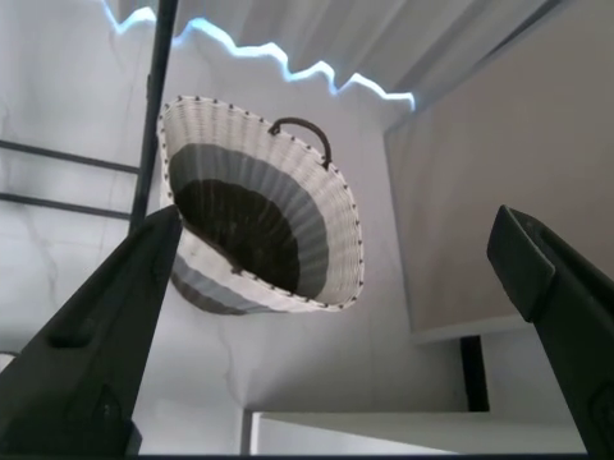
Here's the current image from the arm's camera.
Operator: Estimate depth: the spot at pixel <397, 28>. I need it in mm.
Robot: Approx. 1357 mm
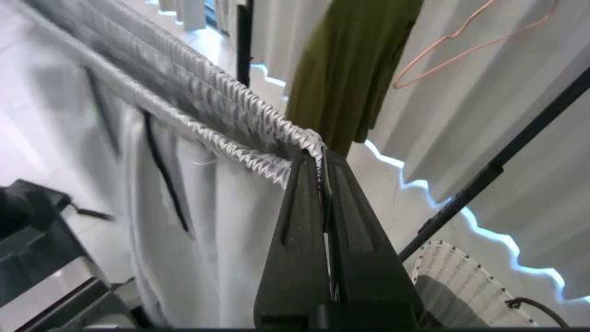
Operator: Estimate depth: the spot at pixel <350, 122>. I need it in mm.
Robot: Approx. 714 mm
